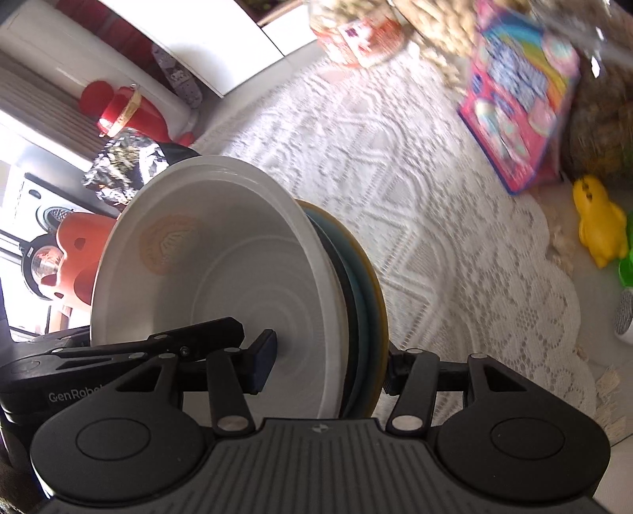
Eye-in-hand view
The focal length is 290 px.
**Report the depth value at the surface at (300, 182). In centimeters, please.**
It's 33.0 centimeters away.

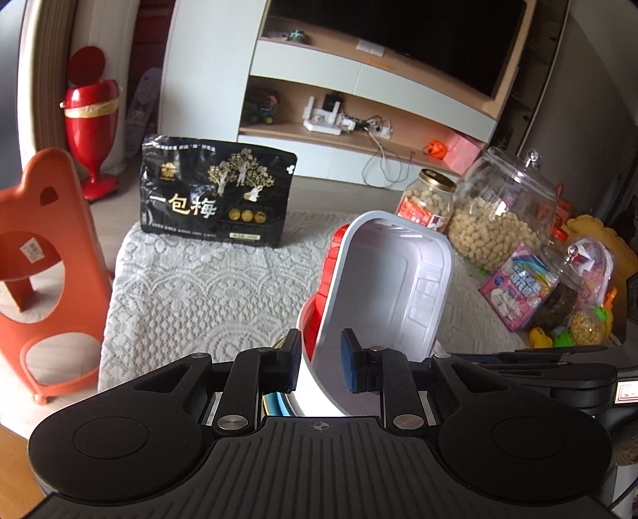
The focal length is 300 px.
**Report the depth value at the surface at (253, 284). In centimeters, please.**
It's 41.7 centimeters away.

